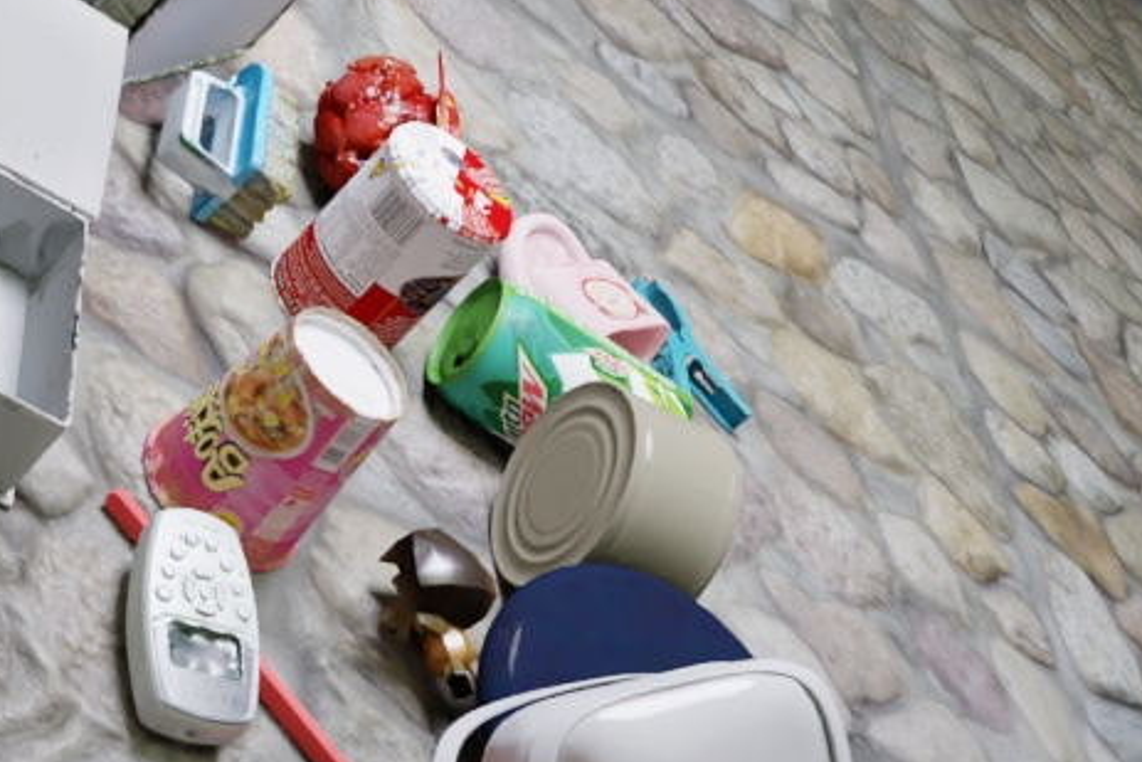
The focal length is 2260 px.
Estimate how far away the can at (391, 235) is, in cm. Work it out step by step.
Opposite edges: (457, 137), (291, 317)
Actual size across the line of sight ~ 13.9 cm
Apparent size = sqrt((457 - 291)**2 + (317 - 137)**2) = 245 px
Distance = focal length * actual size / apparent size = 2260 * 13.9 / 245 = 128.2 cm
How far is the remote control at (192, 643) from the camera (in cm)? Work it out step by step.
Opposite edges: (192, 509), (192, 745)
Actual size across the line of sight ~ 10.7 cm
Apparent size = 745 - 509 = 236 px
Distance = focal length * actual size / apparent size = 2260 * 10.7 / 236 = 102.5 cm
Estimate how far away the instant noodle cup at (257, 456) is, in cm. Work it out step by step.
Opposite edges: (337, 310), (177, 508)
Actual size across the line of sight ~ 12.5 cm
Apparent size = sqrt((337 - 177)**2 + (508 - 310)**2) = 255 px
Distance = focal length * actual size / apparent size = 2260 * 12.5 / 255 = 110.8 cm
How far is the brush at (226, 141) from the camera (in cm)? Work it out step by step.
Opposite edges: (242, 66), (242, 240)
Actual size across the line of sight ~ 10.2 cm
Apparent size = 240 - 66 = 174 px
Distance = focal length * actual size / apparent size = 2260 * 10.2 / 174 = 132.5 cm
